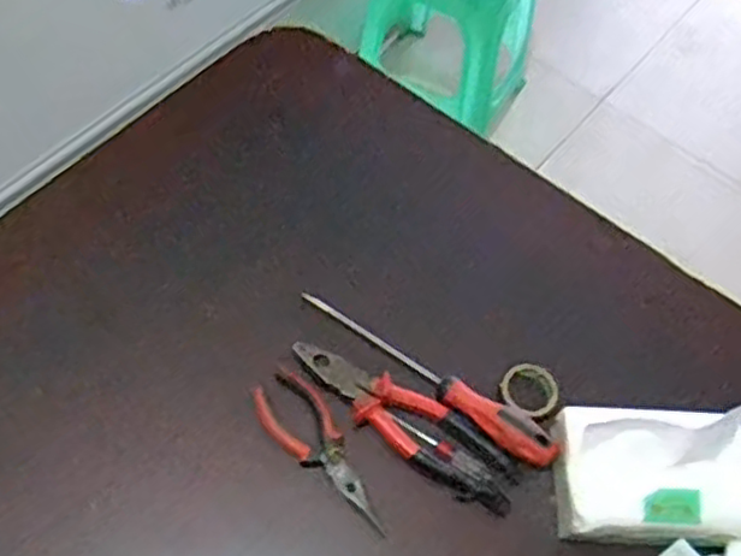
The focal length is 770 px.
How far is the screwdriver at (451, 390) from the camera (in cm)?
64.5
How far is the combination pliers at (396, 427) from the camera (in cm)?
62.4
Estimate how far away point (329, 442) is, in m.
0.608
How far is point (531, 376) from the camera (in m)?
0.641
